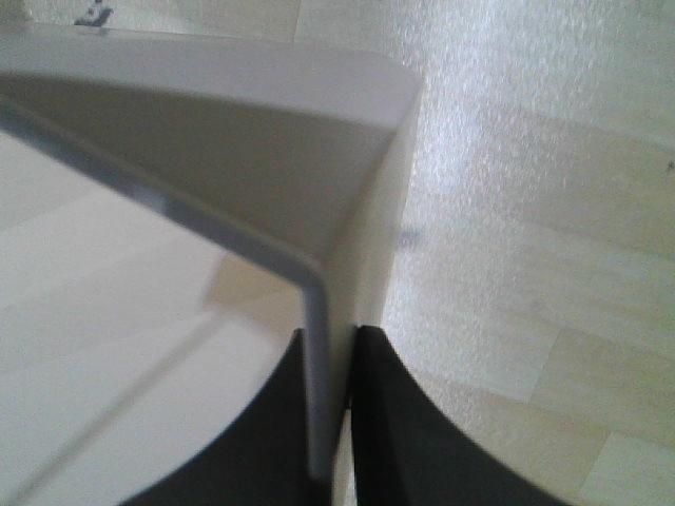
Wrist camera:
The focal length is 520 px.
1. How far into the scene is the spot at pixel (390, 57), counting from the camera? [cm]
About 64.8 cm from the camera.
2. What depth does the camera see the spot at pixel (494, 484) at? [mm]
Roughly 65 mm from the viewpoint.
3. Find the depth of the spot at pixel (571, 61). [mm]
Close to 607 mm.
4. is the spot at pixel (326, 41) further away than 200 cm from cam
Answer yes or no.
no
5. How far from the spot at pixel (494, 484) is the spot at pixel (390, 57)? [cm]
Somewhere around 63.6 cm.
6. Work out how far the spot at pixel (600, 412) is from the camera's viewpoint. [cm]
Close to 71.3 cm.
